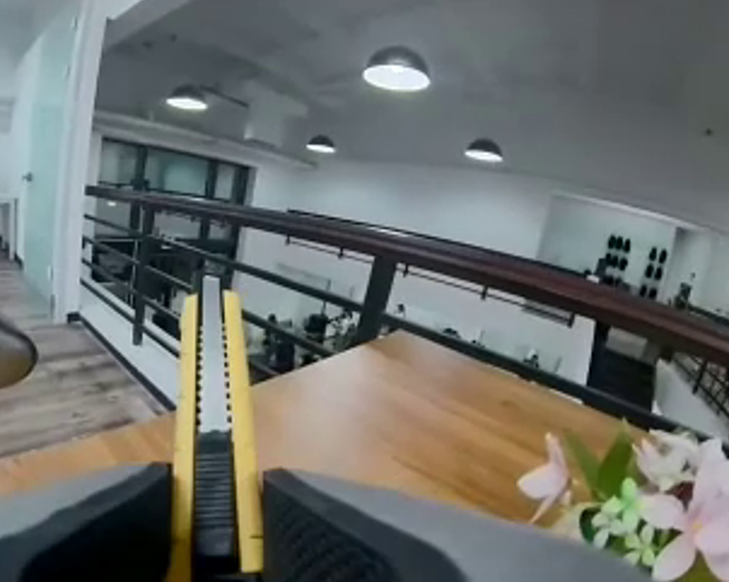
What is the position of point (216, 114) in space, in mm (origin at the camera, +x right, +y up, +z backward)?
(-2097, 2767, -4932)

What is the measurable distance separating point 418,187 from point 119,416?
6023 millimetres

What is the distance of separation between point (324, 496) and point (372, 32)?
493.2 cm

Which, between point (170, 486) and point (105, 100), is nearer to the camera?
point (170, 486)

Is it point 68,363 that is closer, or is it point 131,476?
point 131,476

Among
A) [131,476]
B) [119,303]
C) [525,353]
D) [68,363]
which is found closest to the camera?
[131,476]

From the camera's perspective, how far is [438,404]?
599 mm

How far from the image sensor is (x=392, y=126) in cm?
623.5

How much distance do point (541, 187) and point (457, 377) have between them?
585.3cm

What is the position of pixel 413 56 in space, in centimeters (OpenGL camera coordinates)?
(48.9, 176.2, -266.0)

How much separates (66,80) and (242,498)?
2.779 meters

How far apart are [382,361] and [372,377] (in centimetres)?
9.1

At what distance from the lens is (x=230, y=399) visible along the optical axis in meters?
0.121

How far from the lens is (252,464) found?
10.9cm

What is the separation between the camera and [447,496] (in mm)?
387

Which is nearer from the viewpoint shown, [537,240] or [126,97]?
[126,97]

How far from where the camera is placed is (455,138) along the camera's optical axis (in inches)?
231.49

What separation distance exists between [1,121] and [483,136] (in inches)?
265.39

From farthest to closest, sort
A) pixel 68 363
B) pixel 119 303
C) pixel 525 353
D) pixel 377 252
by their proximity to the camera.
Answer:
1. pixel 525 353
2. pixel 119 303
3. pixel 68 363
4. pixel 377 252

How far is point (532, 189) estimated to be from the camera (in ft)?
18.966

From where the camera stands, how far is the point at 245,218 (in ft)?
4.322

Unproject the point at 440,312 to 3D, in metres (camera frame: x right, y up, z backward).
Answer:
(1.244, -0.349, -6.290)

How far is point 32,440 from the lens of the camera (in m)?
0.948
